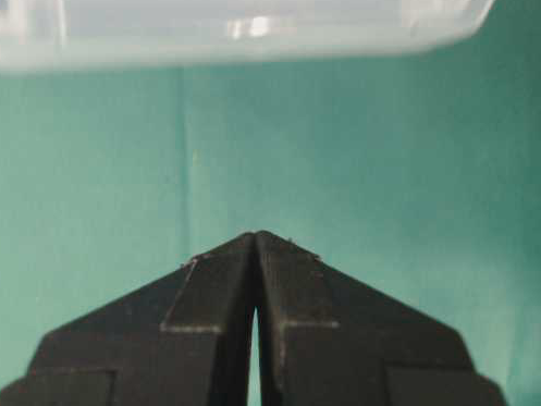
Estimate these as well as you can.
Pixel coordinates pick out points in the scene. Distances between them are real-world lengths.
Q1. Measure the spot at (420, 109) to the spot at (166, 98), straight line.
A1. Measured point to point, the spot at (420, 109) and the spot at (166, 98) are 11.2 cm apart.

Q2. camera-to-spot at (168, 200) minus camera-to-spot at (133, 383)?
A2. Compared with the spot at (133, 383), the spot at (168, 200) is farther from the lens by 22.1 cm.

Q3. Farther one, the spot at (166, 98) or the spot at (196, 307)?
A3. Seen from the camera, of the spot at (166, 98) and the spot at (196, 307) the further one is the spot at (166, 98).

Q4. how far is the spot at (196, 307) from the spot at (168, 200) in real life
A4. The actual distance between the spot at (168, 200) and the spot at (196, 307) is close to 20.5 cm.

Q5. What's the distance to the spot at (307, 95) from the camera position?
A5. The spot at (307, 95) sits 30.2 cm from the camera.

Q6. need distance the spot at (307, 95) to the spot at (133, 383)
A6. From the spot at (307, 95) to the spot at (133, 383) it is 23.7 cm.

